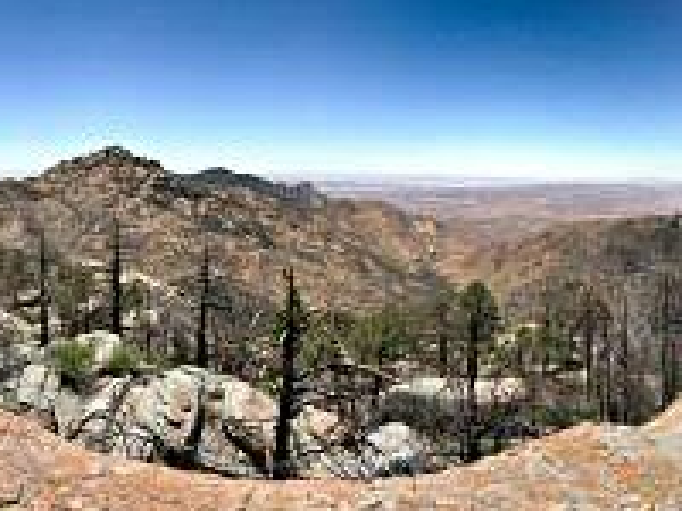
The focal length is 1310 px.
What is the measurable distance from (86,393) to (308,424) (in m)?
16.3

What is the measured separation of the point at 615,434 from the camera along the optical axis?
33.7ft

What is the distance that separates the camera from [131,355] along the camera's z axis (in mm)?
41650

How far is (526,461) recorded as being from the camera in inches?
381

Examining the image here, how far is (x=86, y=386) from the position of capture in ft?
125

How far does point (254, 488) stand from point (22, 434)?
169cm

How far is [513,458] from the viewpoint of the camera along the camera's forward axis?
971 centimetres

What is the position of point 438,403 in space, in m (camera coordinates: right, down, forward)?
(5.52, 8.95, 81.31)

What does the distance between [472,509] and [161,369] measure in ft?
132

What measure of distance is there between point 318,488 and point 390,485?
1.61 feet

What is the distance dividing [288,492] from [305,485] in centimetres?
16

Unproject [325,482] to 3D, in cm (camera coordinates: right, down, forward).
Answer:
(-14, 162, 946)

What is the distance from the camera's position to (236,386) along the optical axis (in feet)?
163

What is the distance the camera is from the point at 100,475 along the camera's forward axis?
885 cm

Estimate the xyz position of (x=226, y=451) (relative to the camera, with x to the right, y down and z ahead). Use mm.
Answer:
(-3661, 6170, 41211)

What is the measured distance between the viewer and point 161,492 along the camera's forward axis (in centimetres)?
882

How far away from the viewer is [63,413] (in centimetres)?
3260

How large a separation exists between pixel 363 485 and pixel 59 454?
2.12m
